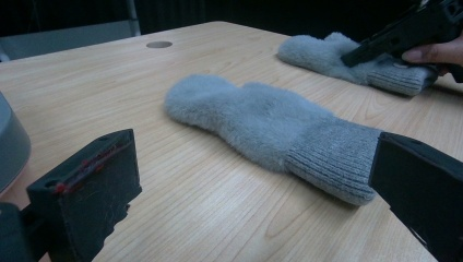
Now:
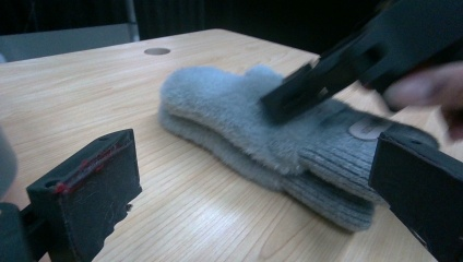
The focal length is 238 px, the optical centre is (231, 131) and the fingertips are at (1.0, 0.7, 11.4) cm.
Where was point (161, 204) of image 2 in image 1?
[167, 189]
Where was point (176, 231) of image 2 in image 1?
[183, 214]
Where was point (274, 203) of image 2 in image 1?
[280, 184]
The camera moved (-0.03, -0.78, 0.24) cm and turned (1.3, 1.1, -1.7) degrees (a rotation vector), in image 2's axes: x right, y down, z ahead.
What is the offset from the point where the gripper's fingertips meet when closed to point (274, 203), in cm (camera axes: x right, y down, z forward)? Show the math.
In image 1: (280, 184)
Lens distortion: small
Without the rotation = (280, 184) rotated by (-1.3, -1.1, 1.7) degrees = (274, 191)
Parallax in y = 191 − 203 = -12 px
Pixels from centre = 191 − 131 = 60 px
Depth = (focal length × move down − pixels from centre × move ahead) ÷ parallax = (238 × (-0.78) − 60 × 0.24) ÷ (-12) = (-185.64 − 14.4) ÷ (-12) = -200.04 ÷ (-12) = 16.7 cm
Right of the camera = (x − centre x) × depth ÷ focal length = (274 − 231) × 16.7 ÷ 238 = 3.0 cm
Down from the camera = (y − centre y) × depth ÷ focal length = (203 − 131) × 16.7 ÷ 238 = 5.1 cm
From the fingertips = (right, down, depth) − fingertips = (3.0, 5.1, 16.7) − (1.0, 0.7, 11.4) = (2.0, 4.4, 5.3) cm
Would the fingertips close on that exact spot? no
